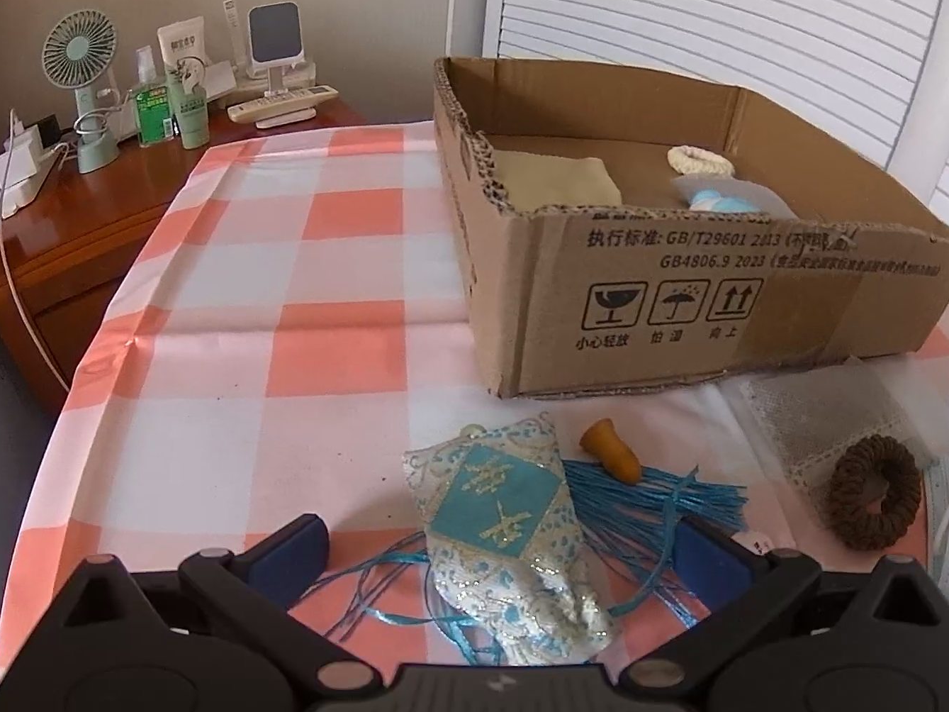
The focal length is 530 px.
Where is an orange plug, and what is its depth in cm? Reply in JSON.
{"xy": [599, 442], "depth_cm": 17.6}
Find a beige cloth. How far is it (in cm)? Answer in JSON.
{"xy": [532, 179], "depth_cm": 28.0}
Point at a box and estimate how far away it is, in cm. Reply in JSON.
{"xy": [642, 294], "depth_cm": 16.5}
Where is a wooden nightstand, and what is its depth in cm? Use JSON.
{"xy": [71, 246], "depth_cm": 36.0}
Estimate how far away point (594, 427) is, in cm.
17.8
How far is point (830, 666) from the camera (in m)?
0.054
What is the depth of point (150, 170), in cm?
45.2
